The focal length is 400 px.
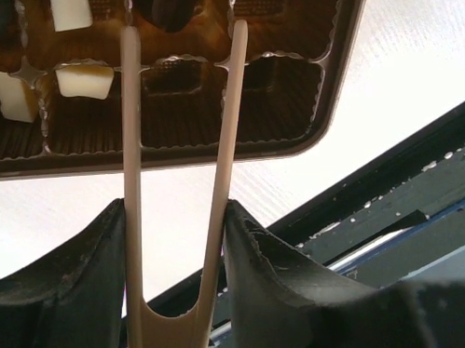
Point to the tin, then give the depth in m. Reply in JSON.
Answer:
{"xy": [35, 171], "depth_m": 0.177}

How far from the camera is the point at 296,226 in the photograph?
339 mm

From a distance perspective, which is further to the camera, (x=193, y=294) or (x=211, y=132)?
(x=193, y=294)

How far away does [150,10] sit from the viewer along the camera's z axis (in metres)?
0.168

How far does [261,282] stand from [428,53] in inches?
9.07

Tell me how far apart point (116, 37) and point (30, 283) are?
131mm

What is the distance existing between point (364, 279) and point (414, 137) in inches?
6.08

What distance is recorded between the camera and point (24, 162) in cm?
17.7

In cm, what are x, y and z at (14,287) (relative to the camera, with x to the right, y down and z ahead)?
(-3.8, 2.0, 6.5)

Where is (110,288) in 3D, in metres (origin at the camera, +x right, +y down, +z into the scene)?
(-0.030, 0.028, 0.097)

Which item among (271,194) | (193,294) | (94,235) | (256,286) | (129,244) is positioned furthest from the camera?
(193,294)

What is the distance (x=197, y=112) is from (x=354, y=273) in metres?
0.249

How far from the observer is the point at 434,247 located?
386 millimetres

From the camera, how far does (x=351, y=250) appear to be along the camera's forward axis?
14.49 inches

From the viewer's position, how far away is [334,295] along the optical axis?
0.067 metres

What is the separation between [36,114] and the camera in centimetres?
19.5

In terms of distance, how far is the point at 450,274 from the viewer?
0.425 m

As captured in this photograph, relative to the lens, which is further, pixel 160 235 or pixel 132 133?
pixel 160 235
